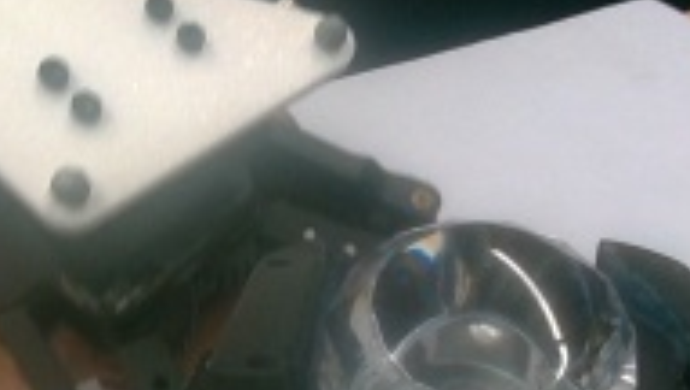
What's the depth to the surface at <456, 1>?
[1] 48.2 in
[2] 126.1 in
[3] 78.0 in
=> 1
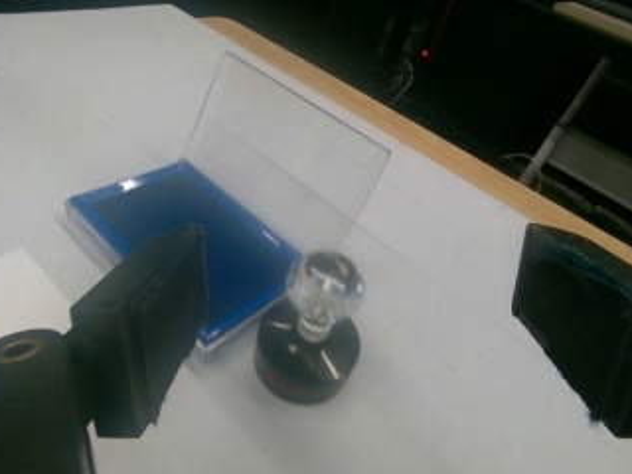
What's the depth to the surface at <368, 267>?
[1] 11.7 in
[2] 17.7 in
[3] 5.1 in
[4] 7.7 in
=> 1
